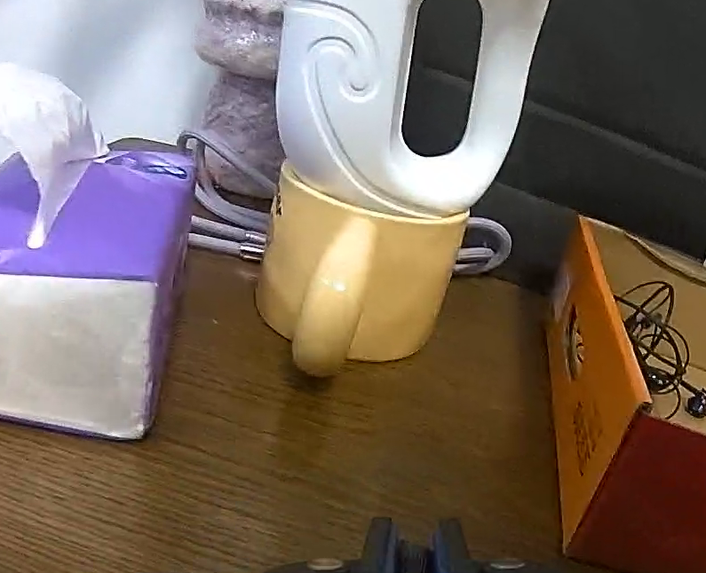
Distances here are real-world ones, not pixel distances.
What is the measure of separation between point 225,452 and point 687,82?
1.203 ft

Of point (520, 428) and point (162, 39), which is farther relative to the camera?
point (162, 39)

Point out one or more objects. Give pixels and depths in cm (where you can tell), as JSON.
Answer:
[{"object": "black paper bag", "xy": [670, 71], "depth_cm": 39.0}, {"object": "tangled black cable", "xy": [661, 328]}, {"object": "yellow mug", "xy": [359, 284], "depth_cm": 25.6}, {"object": "purple tissue box", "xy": [39, 302], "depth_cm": 19.6}, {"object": "white jug", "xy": [421, 27]}, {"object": "vase", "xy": [243, 27], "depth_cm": 42.5}]

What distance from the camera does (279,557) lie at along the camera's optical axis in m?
0.198

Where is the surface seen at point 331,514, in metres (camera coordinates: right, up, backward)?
(-0.008, -0.079, -0.220)

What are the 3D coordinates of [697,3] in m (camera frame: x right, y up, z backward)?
(0.220, 0.196, -0.369)

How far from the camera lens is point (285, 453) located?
244 millimetres

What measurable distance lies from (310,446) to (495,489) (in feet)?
0.246

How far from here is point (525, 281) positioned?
0.452m

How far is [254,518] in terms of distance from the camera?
0.211 m

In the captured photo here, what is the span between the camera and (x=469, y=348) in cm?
34.9

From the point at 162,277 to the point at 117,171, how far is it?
0.236ft

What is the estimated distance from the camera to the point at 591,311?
283mm

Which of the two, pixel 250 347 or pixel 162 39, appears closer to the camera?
pixel 250 347

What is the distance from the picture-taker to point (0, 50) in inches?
23.69

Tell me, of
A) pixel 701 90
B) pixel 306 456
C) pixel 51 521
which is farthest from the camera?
pixel 701 90

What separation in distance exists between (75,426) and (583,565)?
7.61 inches

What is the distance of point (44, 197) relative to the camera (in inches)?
7.72
